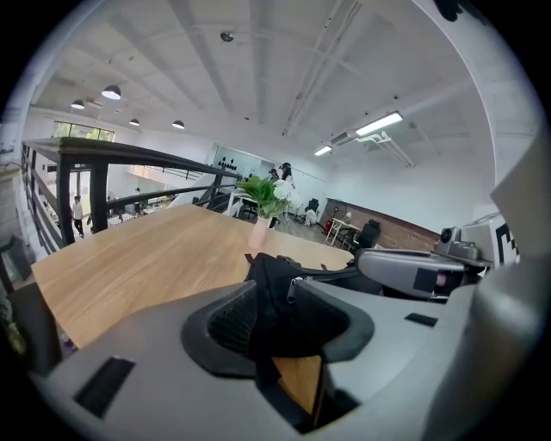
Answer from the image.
[INFO] lens-to-spot at <176, 174> distance (m): 4.66
[INFO] range to the spot at <372, 114> (m): 1.99
[INFO] the spot at <335, 133> camera range (m): 3.62
